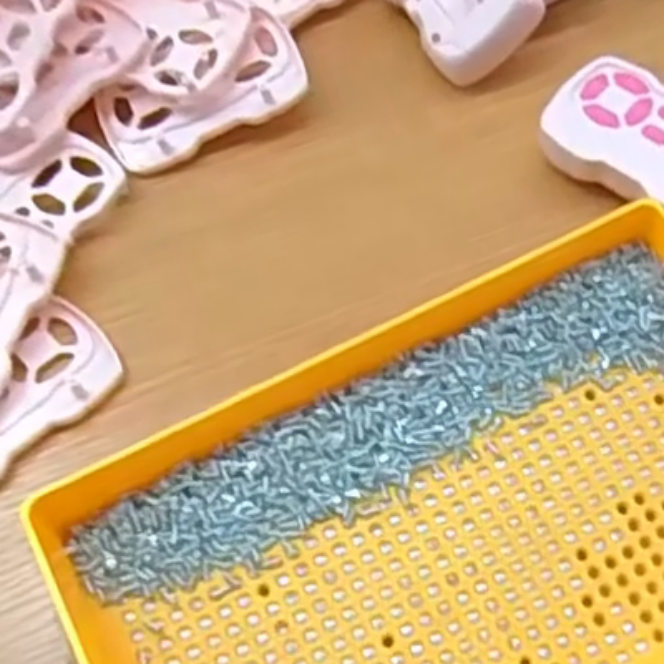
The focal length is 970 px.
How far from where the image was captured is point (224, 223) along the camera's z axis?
0.42m

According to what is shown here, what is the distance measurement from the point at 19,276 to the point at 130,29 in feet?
0.41

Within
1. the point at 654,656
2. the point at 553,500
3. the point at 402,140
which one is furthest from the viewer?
the point at 402,140

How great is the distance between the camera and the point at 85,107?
440 millimetres

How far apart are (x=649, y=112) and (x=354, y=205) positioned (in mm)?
129

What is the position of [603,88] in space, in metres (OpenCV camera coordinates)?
(0.115, -0.102, 0.404)

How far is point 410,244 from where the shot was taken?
1.339 ft

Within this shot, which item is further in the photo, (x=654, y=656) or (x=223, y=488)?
(x=223, y=488)

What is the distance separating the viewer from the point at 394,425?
34.0 centimetres

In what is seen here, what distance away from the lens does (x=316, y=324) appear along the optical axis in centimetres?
39.4

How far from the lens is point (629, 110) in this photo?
0.40m

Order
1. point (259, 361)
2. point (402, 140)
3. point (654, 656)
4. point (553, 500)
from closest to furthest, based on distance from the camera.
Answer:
point (654, 656)
point (553, 500)
point (259, 361)
point (402, 140)

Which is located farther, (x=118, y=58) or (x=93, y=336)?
(x=118, y=58)

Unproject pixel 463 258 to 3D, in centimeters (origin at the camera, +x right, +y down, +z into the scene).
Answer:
(5.6, -3.0, 40.2)

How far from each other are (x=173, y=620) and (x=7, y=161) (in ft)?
0.68

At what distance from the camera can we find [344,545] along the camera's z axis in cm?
32.6

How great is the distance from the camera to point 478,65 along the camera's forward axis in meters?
0.43

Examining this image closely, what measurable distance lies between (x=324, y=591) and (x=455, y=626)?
45 millimetres

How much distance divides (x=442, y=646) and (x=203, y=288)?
17.6cm

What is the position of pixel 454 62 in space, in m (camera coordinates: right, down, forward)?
(0.054, -0.117, 0.426)

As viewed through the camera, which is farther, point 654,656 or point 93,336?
point 93,336

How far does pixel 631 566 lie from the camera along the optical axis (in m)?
0.31

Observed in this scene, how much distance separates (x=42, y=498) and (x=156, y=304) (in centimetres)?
10.4
